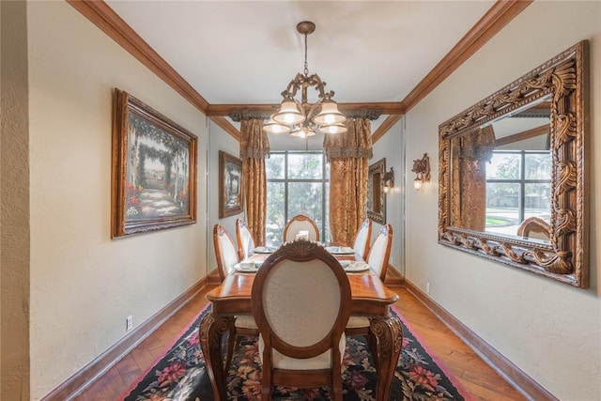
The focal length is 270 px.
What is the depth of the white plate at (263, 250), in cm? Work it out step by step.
Opposite edges: (254, 249), (276, 250)
Real size ≈ 22.4 cm
Size in pixels = sqrt((276 - 254)^2 + (250 - 249)^2) = 22 px
Distance = focal length * real size / size in pixels = 270 * 22.4 / 22 = 274.9 cm
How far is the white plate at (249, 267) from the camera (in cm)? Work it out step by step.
Opposite edges: (233, 267), (260, 267)
Real size ≈ 20.0 cm
Size in pixels = 260 - 233 = 27 px
Distance = focal length * real size / size in pixels = 270 * 20.0 / 27 = 200.0 cm
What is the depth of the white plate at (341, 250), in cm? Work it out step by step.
Opposite edges: (326, 249), (354, 249)
Real size ≈ 27.9 cm
Size in pixels = 354 - 326 = 28 px
Distance = focal length * real size / size in pixels = 270 * 27.9 / 28 = 269.0 cm
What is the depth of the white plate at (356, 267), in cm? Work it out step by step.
Opposite edges: (342, 266), (369, 266)
Real size ≈ 20.6 cm
Size in pixels = 369 - 342 = 27 px
Distance = focal length * real size / size in pixels = 270 * 20.6 / 27 = 206.0 cm
